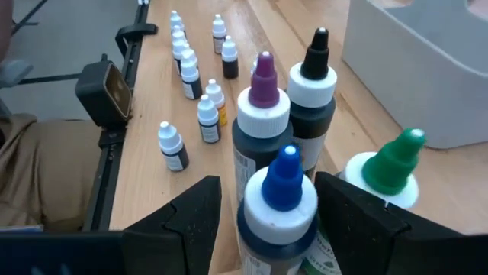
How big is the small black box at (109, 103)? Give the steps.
True size ≈ 6.3 cm
Edge pixels: (87, 65), (122, 125)
Apparent size = sqrt((122 - 87)^2 + (125 - 65)^2) = 69 px
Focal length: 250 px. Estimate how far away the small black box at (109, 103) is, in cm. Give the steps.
Distance = focal length * true size / apparent size = 250 * 6.3 / 69 = 22.8 cm
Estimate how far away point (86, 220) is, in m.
0.19
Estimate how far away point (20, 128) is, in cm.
53.1
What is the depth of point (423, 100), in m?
0.21
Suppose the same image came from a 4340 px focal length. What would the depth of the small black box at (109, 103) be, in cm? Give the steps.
Distance = focal length * true size / apparent size = 4340 * 6.3 / 69 = 396.3 cm
